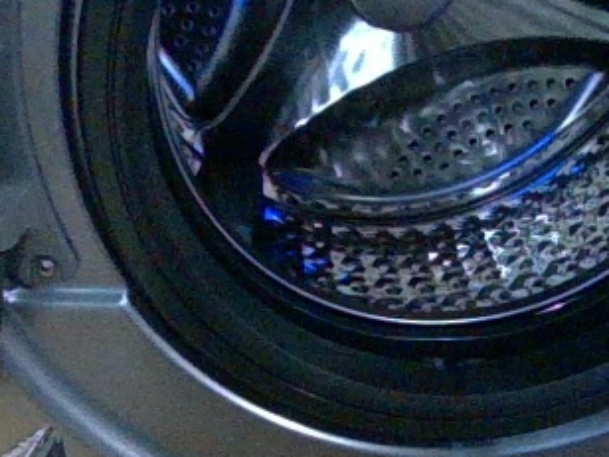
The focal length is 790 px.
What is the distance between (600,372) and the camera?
440 millimetres

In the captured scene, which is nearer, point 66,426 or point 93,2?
point 93,2

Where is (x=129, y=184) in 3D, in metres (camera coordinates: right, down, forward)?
(-0.080, -0.019, 0.367)

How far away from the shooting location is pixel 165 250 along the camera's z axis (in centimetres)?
39.0

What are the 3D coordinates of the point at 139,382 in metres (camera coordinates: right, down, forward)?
(-0.088, 0.082, 0.413)

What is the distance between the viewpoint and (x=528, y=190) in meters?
0.789

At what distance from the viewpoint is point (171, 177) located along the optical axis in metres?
0.409

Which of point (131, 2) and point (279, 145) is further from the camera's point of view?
point (279, 145)

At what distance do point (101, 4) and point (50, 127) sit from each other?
0.187 ft

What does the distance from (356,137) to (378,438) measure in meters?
0.431

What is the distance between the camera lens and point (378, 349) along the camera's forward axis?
18.42 inches

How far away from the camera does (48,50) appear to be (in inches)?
12.93

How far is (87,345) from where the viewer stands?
0.400 meters

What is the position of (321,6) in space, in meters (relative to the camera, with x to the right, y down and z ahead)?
(0.016, -0.206, 0.768)

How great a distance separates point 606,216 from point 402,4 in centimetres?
27.5

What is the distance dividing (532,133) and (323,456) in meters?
0.493

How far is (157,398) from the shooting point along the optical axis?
0.418 meters

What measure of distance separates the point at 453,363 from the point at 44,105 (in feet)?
0.876

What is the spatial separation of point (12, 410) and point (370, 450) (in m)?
0.197

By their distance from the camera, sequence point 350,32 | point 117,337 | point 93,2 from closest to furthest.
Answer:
point 93,2, point 117,337, point 350,32

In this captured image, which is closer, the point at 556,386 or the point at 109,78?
the point at 109,78

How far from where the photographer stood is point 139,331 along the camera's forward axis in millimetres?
397

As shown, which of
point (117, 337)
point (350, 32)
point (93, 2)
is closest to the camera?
point (93, 2)
